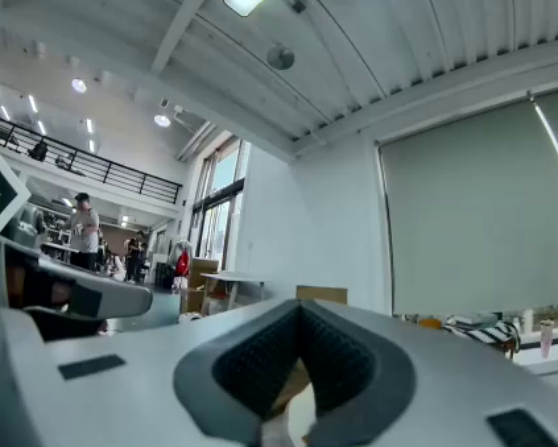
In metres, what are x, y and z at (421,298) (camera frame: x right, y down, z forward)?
(1.244, 0.699, 1.481)

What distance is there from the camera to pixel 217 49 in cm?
137.0

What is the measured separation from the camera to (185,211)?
6.51m

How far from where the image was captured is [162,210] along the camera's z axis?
6972mm

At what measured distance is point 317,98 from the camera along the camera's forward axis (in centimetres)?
189.8

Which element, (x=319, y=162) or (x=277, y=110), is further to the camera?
(x=319, y=162)

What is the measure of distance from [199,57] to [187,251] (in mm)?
4862

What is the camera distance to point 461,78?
1135mm

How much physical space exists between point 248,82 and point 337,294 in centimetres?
235.8

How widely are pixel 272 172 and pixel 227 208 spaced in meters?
2.00

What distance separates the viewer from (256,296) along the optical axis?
2828 mm

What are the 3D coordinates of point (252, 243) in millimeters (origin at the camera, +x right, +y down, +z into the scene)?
(-419, 316, 3153)

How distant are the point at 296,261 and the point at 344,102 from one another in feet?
6.47

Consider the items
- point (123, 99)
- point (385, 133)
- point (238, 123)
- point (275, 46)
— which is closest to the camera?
point (275, 46)

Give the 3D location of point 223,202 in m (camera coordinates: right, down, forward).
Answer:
(-1.426, -0.527, 5.013)

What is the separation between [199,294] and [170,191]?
5707 millimetres

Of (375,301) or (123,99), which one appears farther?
(123,99)

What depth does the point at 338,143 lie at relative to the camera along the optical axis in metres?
2.29

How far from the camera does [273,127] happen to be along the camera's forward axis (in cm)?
245.9

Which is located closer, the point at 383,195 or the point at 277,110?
the point at 383,195

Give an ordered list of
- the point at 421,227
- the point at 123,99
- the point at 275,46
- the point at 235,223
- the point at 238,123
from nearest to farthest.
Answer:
1. the point at 275,46
2. the point at 421,227
3. the point at 238,123
4. the point at 235,223
5. the point at 123,99

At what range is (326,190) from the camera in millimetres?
2289

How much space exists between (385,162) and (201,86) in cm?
218.6
